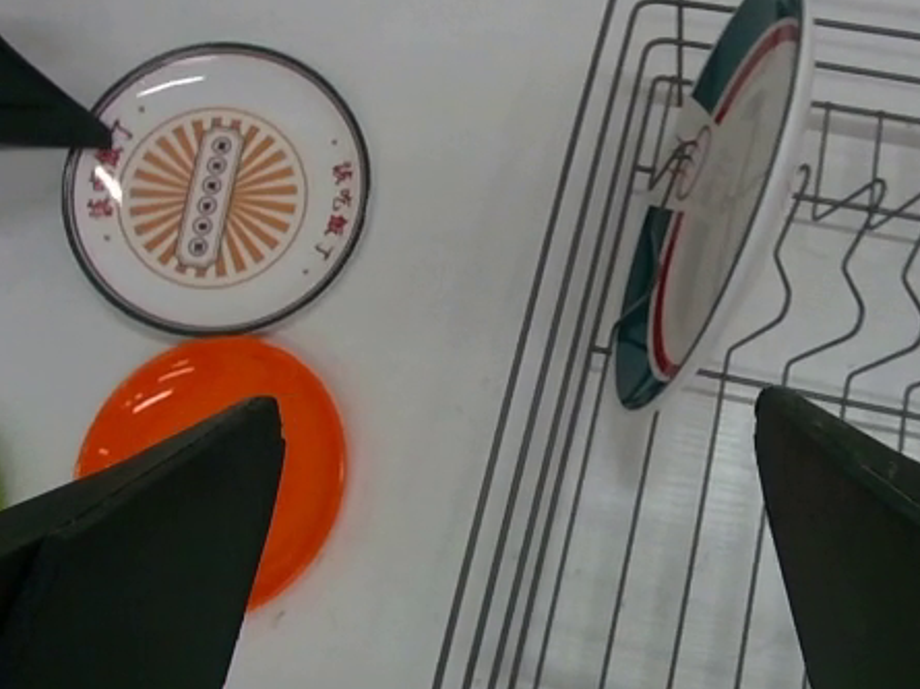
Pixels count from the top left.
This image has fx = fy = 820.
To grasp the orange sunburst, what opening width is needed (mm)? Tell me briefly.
Around 114mm, I'd say.
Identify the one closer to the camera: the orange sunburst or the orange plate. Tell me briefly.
The orange plate, I think.
